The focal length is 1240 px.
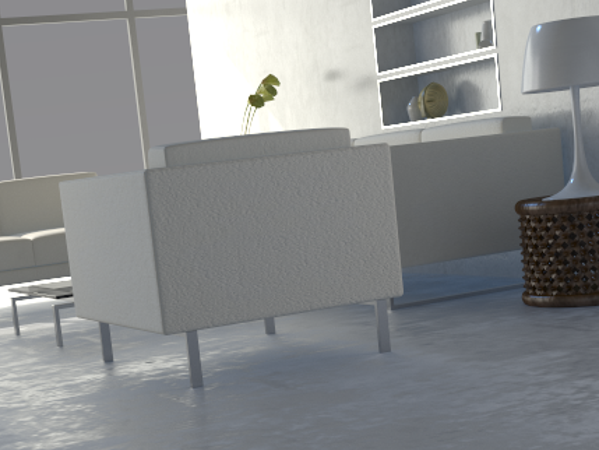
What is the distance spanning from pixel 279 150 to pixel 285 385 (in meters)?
0.68

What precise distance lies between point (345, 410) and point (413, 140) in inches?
107

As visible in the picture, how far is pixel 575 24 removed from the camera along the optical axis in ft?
13.6

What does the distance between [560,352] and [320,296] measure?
2.18ft

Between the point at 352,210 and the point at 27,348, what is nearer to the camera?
the point at 352,210

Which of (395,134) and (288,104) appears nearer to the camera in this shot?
(395,134)

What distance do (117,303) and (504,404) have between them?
51.6 inches

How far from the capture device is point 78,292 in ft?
12.8

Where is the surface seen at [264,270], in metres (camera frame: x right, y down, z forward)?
(-0.10, 0.12, 3.38)

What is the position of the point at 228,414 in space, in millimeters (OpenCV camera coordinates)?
(-167, 445, 2885)

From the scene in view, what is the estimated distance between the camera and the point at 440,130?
5.18 meters

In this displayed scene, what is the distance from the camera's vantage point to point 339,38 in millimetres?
6293

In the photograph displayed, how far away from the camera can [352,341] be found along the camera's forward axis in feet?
12.7

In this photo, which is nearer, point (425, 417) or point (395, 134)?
point (425, 417)

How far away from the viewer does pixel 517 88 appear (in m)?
5.10

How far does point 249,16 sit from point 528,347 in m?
4.15

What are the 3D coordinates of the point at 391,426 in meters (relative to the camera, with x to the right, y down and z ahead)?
(0.19, 0.42, 2.57)

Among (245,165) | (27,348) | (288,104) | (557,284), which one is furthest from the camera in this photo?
(288,104)

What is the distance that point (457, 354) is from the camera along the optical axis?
3417 millimetres

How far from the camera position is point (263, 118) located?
7.16 metres

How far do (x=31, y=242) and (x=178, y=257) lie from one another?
9.26 ft

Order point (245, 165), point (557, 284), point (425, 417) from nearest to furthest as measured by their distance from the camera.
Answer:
point (425, 417) → point (245, 165) → point (557, 284)

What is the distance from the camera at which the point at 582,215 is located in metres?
4.09
